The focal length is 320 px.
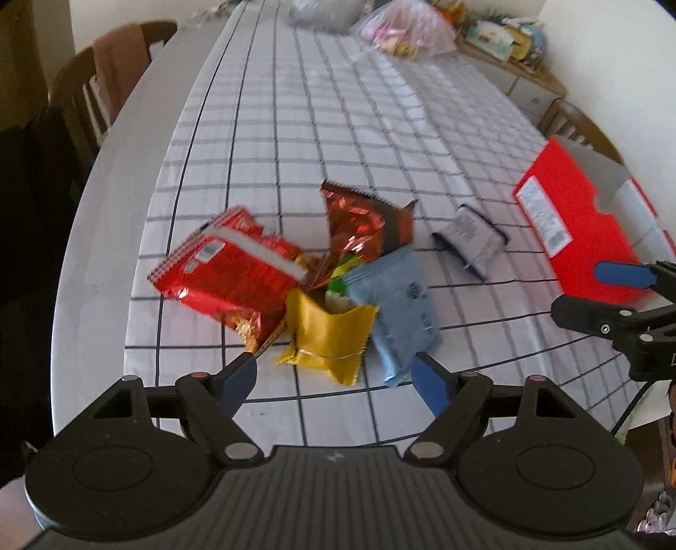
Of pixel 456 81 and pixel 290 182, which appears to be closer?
pixel 290 182

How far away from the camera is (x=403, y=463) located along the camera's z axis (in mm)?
56

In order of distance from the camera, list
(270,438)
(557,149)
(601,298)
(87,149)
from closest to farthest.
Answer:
(270,438) → (601,298) → (557,149) → (87,149)

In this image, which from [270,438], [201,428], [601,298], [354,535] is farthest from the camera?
[601,298]

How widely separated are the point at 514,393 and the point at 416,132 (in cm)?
39.5

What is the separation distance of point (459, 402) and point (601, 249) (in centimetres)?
30.0

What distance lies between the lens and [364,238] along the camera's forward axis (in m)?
0.21

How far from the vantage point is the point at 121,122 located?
0.31m

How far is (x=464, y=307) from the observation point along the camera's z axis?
0.26 metres

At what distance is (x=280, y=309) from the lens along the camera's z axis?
191 millimetres

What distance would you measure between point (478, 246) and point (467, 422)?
24.1 centimetres

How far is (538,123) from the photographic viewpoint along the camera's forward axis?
1.00 m

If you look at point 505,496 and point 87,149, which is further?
point 87,149

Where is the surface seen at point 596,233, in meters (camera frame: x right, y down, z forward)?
(0.274, -0.051, 0.246)

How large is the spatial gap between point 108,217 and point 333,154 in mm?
242

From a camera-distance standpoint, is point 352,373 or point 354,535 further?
point 352,373

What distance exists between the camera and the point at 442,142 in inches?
15.41

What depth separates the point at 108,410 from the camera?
0.220ft

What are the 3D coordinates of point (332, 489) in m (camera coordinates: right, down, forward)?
(-0.001, 0.038, 0.049)

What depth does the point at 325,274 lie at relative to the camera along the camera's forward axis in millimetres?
208

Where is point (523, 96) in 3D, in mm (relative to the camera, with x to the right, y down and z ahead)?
(711, -702, 886)

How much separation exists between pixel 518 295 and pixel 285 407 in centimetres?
24.1

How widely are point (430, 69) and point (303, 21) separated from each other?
326 mm
